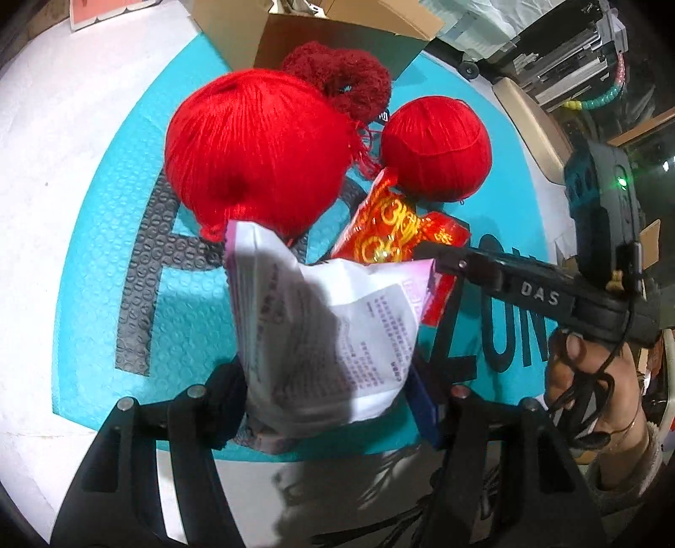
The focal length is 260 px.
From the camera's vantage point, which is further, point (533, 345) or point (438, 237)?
point (533, 345)

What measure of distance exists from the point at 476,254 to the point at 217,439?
14.3cm

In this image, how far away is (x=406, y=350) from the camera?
0.301 feet

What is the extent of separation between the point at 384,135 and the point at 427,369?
0.624 feet

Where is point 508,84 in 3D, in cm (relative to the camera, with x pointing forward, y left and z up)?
(49.7, -55.6, 57.8)

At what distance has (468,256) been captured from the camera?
5.38 inches

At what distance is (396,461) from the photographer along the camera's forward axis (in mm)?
172

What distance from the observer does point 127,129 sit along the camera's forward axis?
0.143m

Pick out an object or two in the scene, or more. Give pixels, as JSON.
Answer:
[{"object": "teal mat", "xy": [96, 295]}]

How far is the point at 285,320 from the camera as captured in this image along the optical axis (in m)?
0.081

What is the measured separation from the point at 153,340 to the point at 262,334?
102 mm

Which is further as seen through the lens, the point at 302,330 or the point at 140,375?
the point at 140,375

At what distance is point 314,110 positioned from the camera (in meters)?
0.100

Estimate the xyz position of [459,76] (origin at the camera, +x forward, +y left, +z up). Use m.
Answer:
(0.450, -0.326, 0.486)

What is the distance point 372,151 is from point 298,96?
15.1 cm

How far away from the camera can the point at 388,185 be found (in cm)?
19.2

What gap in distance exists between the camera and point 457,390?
0.072 m

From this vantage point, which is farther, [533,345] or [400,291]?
[533,345]
